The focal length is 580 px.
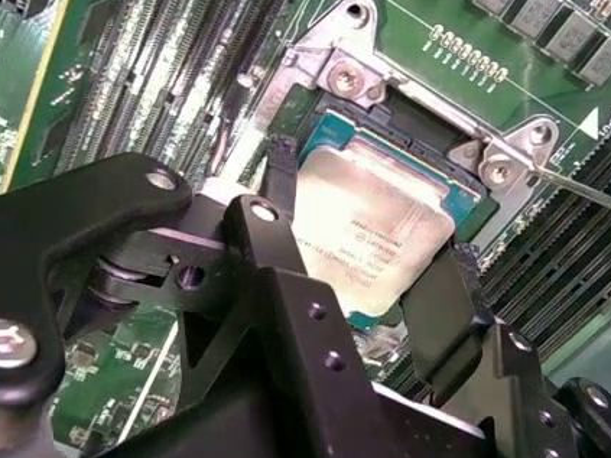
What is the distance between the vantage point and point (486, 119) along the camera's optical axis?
0.146 metres

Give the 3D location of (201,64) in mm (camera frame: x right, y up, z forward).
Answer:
(-25, 39, 140)

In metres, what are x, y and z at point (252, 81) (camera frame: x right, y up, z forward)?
(-0.013, 0.036, 0.142)

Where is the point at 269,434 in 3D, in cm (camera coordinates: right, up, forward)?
(-0.4, -2.5, 6.9)

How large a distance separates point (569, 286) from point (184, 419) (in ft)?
0.456

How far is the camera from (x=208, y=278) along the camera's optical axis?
0.106 metres

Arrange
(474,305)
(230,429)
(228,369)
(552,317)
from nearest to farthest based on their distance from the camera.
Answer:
(230,429) < (228,369) < (474,305) < (552,317)

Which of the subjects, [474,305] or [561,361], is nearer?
[474,305]

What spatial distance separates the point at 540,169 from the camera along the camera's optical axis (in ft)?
0.475

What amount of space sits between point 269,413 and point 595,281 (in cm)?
13.2

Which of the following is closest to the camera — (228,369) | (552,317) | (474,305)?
(228,369)

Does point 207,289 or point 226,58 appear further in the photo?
point 226,58

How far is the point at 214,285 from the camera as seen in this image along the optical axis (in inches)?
4.21

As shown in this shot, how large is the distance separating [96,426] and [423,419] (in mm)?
166

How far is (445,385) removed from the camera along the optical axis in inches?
4.88

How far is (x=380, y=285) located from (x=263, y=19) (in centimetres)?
7.3

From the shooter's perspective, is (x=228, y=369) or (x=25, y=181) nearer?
(x=228, y=369)

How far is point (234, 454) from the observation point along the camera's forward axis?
64 millimetres

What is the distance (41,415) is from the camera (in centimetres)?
6.2

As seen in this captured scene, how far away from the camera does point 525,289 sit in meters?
0.170

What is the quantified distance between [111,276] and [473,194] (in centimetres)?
9.2

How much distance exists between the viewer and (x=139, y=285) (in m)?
0.101

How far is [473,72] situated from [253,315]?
0.088 meters
